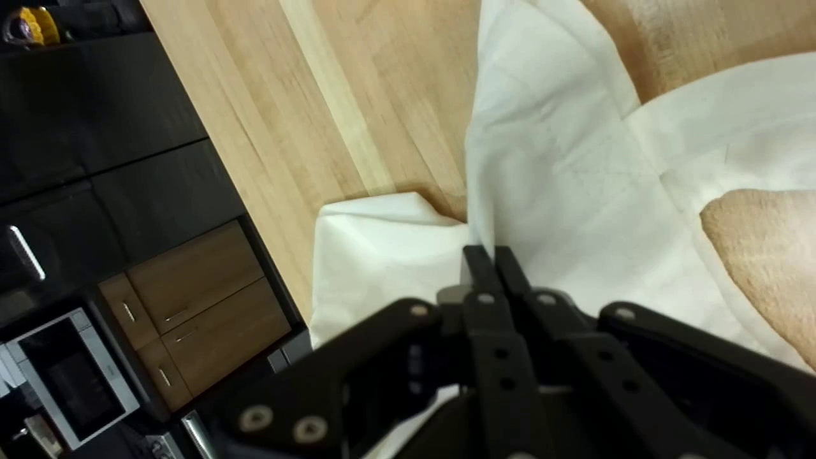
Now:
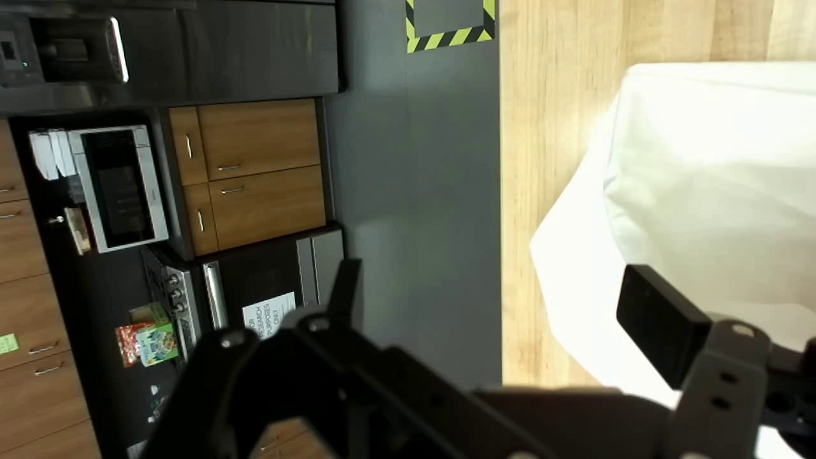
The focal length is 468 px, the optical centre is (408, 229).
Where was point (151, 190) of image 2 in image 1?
[106, 366]
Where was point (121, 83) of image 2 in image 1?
[40, 280]
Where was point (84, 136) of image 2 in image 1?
[22, 343]
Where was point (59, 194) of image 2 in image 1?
[16, 406]
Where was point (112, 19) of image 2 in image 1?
[12, 227]
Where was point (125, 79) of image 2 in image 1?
[42, 276]
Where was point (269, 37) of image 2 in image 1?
[171, 185]
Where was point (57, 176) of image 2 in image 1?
[8, 390]
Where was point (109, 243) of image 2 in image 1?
[80, 436]
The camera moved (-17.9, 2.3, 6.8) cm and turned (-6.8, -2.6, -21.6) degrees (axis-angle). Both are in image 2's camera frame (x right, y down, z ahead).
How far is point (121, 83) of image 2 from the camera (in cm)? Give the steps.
Match in image 1: (40, 280)
Lens distortion: small
Corrected for the turn = (40, 280) rotated by (6.8, 2.6, 21.6) degrees = (86, 93)
Disparity in x = 86 - 121 = -35 px
Pixels from centre = 86 - 408 = -322 px
Depth = (focal length * move right - pixels from centre * move ahead) / disparity = (468 * (-17.9) - (-322) * 6.8) / (-35) = (-8377.2 - (-2189.6)) / (-35) = -6187.6 / (-35) = 176.8 cm
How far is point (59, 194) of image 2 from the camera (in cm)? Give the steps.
Match in image 1: (16, 406)
Lens distortion: small
Corrected for the turn = (16, 406) rotated by (6.8, 2.6, 21.6) degrees = (32, 199)
Disparity in x = 32 - 59 = -27 px
Pixels from centre = 32 - 408 = -376 px
Depth = (focal length * move right - pixels from centre * move ahead) / disparity = (468 * (-17.9) - (-376) * 6.8) / (-27) = (-8377.2 - (-2556.8)) / (-27) = -5820.4 / (-27) = 215.6 cm
